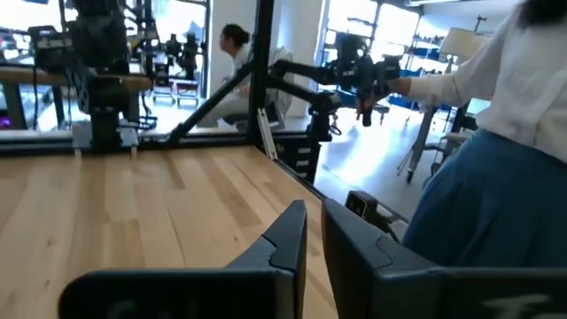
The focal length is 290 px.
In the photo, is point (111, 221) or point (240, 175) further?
point (240, 175)

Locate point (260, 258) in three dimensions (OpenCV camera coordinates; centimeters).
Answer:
(-0.6, 2.1, 6.3)

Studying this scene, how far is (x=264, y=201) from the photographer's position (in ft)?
1.749

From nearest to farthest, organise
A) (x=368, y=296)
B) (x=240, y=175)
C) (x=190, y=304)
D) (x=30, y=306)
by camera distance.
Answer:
(x=190, y=304) → (x=368, y=296) → (x=30, y=306) → (x=240, y=175)

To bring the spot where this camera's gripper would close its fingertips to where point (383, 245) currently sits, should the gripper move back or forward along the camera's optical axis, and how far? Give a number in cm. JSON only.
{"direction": "back", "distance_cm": 4.1}

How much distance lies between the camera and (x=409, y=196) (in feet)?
9.012

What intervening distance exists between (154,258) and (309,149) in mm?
660

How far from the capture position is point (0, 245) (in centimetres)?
34.6

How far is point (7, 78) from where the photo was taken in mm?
1238

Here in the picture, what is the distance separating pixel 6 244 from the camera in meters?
0.349

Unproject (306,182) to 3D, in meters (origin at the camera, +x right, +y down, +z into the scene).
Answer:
(0.044, 0.044, 0.643)

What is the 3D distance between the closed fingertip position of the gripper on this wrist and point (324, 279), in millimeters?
290

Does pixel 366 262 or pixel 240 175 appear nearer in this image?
pixel 366 262

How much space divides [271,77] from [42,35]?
48.4 centimetres

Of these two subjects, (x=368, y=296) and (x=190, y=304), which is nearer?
(x=190, y=304)

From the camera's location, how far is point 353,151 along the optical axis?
3813mm

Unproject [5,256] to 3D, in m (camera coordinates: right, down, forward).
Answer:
(-0.327, 0.110, 0.331)

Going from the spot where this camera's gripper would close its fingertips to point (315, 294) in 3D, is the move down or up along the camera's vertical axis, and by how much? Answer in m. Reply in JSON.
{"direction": "down", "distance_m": 0.139}

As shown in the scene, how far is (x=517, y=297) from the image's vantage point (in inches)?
1.41

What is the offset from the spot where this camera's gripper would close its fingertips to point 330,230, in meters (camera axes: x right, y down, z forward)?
(0.003, 0.002, -0.021)

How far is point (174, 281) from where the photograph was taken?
35mm

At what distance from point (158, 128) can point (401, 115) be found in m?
4.790

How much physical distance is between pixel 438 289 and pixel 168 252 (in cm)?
39.3

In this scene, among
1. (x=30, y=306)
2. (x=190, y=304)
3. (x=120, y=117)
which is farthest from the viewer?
(x=120, y=117)

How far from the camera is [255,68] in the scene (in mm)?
756

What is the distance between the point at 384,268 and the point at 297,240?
2.2 cm

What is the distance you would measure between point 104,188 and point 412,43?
180.30 inches
